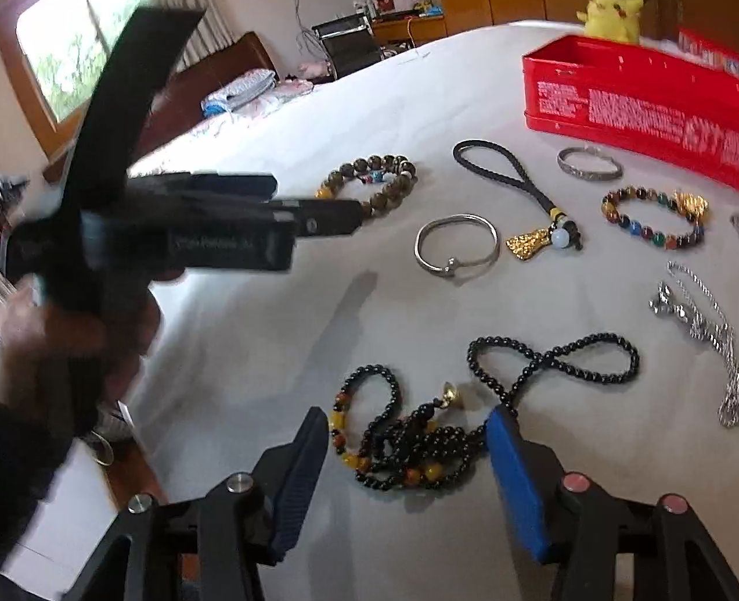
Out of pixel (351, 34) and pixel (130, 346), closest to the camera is pixel (130, 346).
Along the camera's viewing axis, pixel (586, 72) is 193 millimetres out.
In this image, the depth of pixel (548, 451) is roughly 79 millimetres.
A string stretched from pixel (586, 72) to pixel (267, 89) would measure 2364 millimetres.
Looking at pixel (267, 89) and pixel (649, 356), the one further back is pixel (267, 89).
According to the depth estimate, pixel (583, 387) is 116 millimetres from the camera.
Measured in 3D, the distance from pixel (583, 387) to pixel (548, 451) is 52 millimetres.
